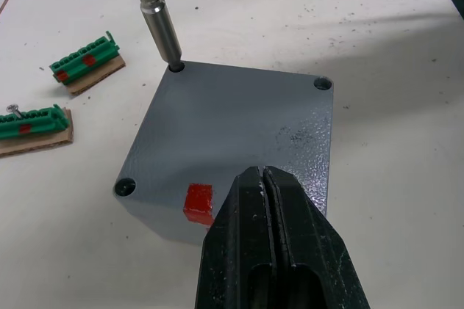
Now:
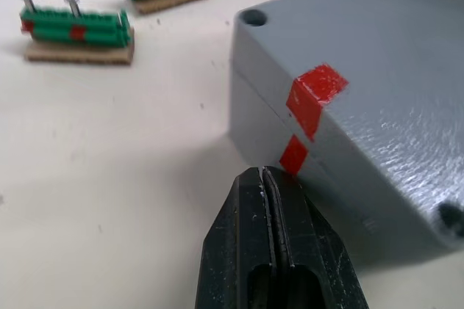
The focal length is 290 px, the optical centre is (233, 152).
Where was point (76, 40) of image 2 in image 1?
[26, 134]
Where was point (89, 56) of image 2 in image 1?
[38, 144]
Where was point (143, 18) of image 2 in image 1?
[76, 98]
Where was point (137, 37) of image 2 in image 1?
[74, 116]
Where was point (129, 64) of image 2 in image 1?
[71, 141]
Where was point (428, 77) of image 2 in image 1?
[236, 142]
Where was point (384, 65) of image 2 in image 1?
[208, 140]
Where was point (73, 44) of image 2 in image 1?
[24, 137]
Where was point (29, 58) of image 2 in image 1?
out of view
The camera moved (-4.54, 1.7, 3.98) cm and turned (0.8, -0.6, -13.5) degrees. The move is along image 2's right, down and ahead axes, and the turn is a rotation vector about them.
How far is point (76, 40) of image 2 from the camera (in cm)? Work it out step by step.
Same point in image 1: (26, 134)
Lens distortion: small
With the camera's turn undone = (26, 134) rotated by (-0.8, 0.6, 13.5) degrees = (40, 91)
Shift in y = 91 - 40 = 51 px
Pixels from centre = 91 - 152 = -61 px
Depth = (focal length × move down - pixels from centre × move ahead) / shift = (290 × 1.7 - (-61) × 3.98) / 51 = (493 - (-242.78)) / 51 = 735.78 / 51 = 14.4 cm
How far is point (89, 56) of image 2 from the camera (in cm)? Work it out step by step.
Same point in image 1: (38, 144)
Lens distortion: small
With the camera's turn undone = (38, 144) rotated by (-0.8, 0.6, 13.5) degrees = (49, 103)
Shift in y = 103 - 56 = 47 px
Pixels from centre = 103 - 152 = -49 px
Depth = (focal length × move down - pixels from centre × move ahead) / shift = (290 × 1.7 - (-49) × 3.98) / 47 = (493 - (-195.02)) / 47 = 688.02 / 47 = 14.6 cm
